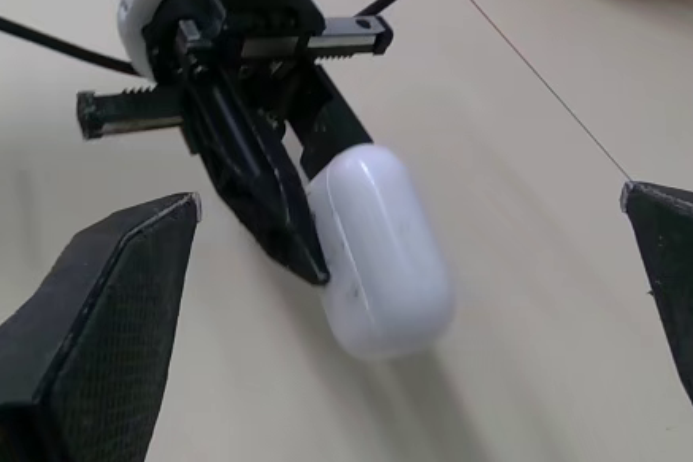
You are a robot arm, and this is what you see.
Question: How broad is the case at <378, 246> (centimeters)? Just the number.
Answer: 2.7

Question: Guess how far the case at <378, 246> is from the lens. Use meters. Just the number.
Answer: 0.150

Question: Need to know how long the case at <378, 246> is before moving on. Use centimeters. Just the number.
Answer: 5.4

